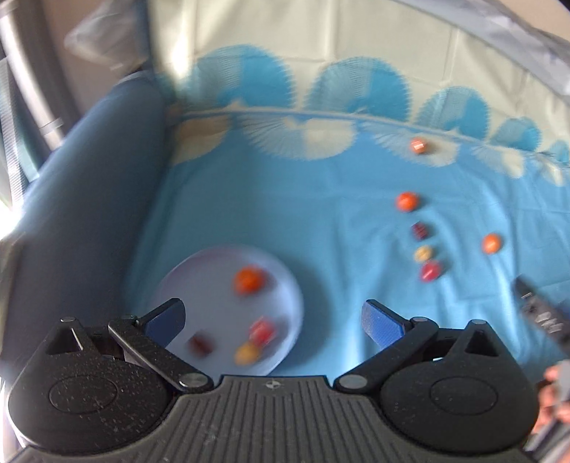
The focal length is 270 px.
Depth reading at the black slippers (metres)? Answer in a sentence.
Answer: I don't see the black slippers anywhere in the frame.
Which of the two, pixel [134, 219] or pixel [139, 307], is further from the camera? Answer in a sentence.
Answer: Of pixel [134, 219] and pixel [139, 307], the camera is farther from pixel [134, 219].
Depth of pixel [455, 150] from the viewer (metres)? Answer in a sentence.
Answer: Looking through the camera, pixel [455, 150] is about 0.578 meters away.
